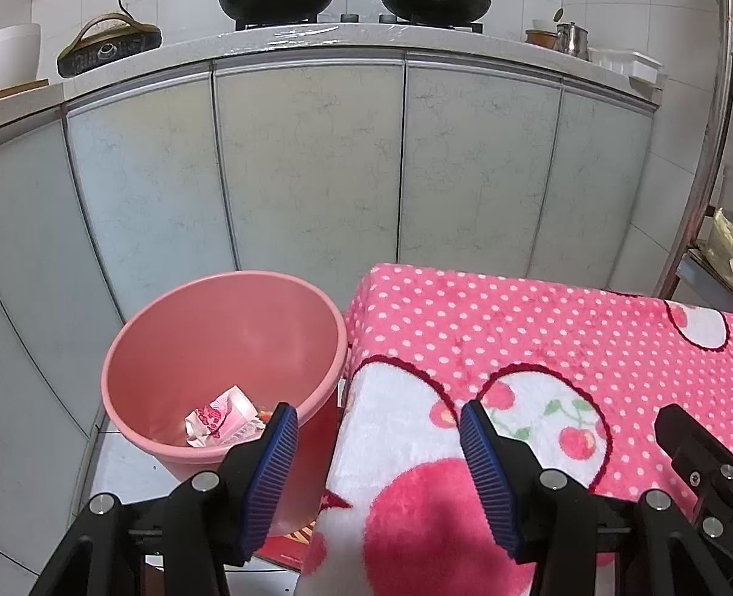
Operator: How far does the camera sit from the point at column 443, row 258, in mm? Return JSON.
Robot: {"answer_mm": 957}
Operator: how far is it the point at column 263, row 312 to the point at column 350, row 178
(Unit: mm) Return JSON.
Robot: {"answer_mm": 495}
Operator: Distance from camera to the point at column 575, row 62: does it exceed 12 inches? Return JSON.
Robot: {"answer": true}
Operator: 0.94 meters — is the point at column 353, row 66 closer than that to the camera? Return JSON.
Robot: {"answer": true}
